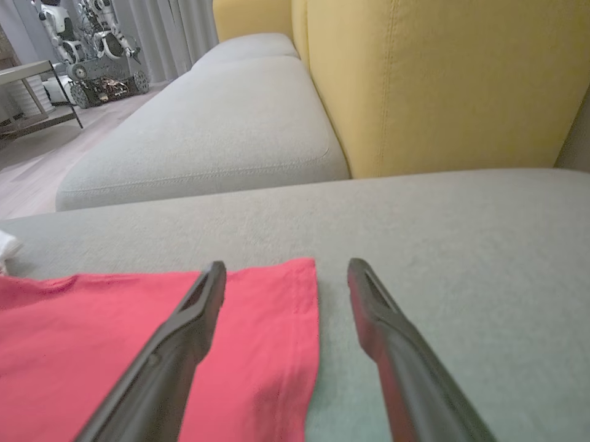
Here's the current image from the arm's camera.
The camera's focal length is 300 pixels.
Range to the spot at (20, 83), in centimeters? 253 centimeters.
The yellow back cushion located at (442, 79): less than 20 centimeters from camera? No.
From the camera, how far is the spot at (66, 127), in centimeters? 226 centimeters.
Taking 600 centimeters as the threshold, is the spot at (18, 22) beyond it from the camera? No.
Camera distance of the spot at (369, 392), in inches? 6 inches.
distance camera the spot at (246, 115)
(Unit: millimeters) 653 millimeters.
